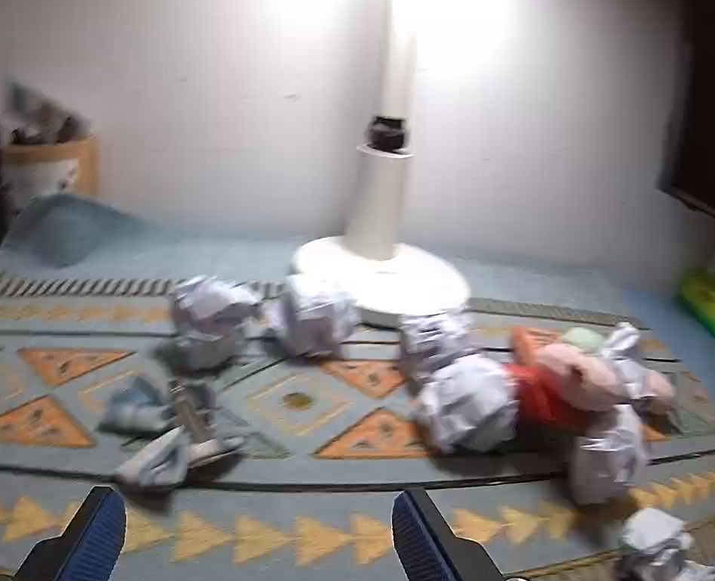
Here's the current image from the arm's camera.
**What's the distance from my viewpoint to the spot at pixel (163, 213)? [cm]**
approximately 43.4 cm

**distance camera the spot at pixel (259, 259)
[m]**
approximately 0.421 m

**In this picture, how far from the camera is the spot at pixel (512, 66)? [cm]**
approximately 43.9 cm

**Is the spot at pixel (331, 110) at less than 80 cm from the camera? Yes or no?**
yes

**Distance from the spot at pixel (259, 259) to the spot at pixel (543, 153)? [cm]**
approximately 33.9 cm

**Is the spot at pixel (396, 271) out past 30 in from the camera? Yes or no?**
no

